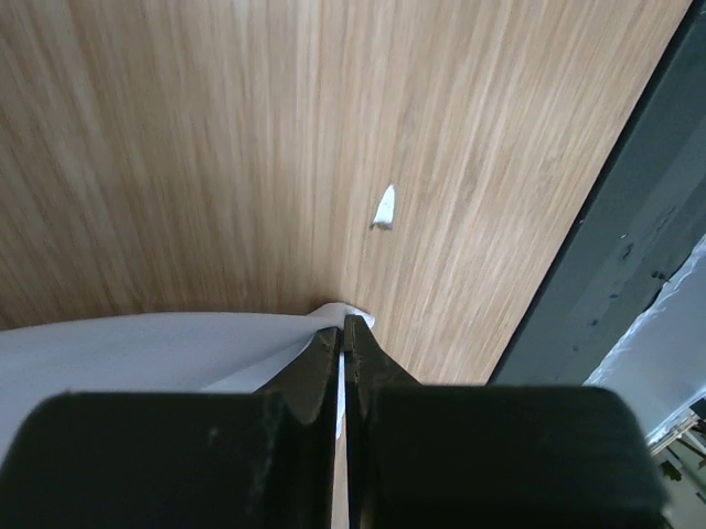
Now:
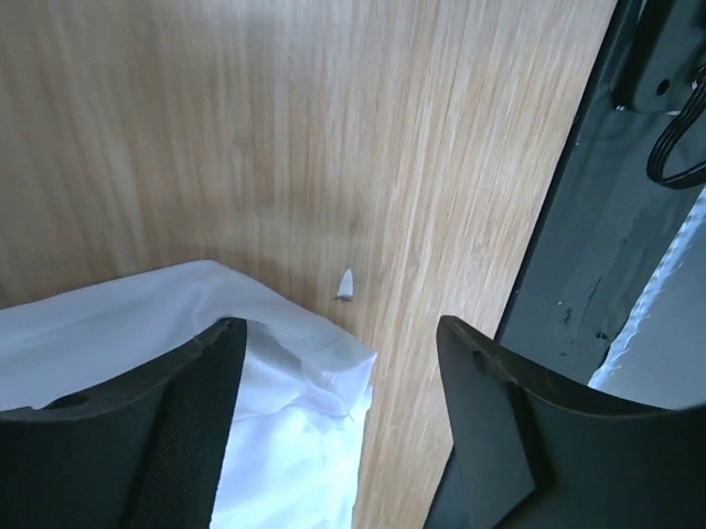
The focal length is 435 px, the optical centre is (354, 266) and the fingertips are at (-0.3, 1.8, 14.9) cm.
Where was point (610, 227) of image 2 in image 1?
[702, 142]
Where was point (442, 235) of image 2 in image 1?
[511, 143]
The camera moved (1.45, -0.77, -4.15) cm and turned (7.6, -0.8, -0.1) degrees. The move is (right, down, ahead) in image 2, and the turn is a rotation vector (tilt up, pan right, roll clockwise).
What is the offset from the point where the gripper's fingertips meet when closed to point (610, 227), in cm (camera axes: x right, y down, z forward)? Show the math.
Match in image 1: (702, 142)
Lens distortion: small
Corrected for the turn = (702, 142) rotated by (-7.6, 0.8, 0.1) degrees = (702, 202)
Shift in x = 702 - 610 = 92 px
Pixels from centre = 702 - 354 = 348 px
Depth = (focal length × move right - pixels from centre × move ahead) / shift = (435 × 1.45 - 348 × (-4.15)) / 92 = (630.75 - (-1444.2)) / 92 = 2074.95 / 92 = 22.6 cm
Right of the camera ≈ 13.5 cm
Down from the camera ≈ -2.1 cm
From the fingertips = (right, down, depth) - fingertips = (13.5, -2.1, 22.6) - (-0.3, 1.8, 14.9) = (13.8, -3.9, 7.7) cm
Between the fingers? no
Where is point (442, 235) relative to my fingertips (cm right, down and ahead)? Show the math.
Match in image 1: (511, 143)
Lens distortion: small
Corrected for the turn = (511, 143) rotated by (-7.6, 0.8, 0.1) degrees = (514, 203)
Shift in x = 514 - 442 = 72 px
Pixels from centre = 514 - 354 = 160 px
Depth = (focal length × move right - pixels from centre × move ahead) / shift = (435 × 1.45 - 160 × (-4.15)) / 72 = (630.75 - (-664)) / 72 = 1294.75 / 72 = 18.0 cm
Right of the camera = (x - centre x) × depth / focal length = (442 - 354) × 18.0 / 435 = 3.6 cm
Down from the camera = (y - centre y) × depth / focal length = (235 - 266) × 18.0 / 435 = -1.3 cm
From the fingertips = (right, down, depth) - fingertips = (3.6, -1.3, 18.0) - (-0.3, 1.8, 14.9) = (3.9, -3.1, 3.1) cm
Between the fingers? no
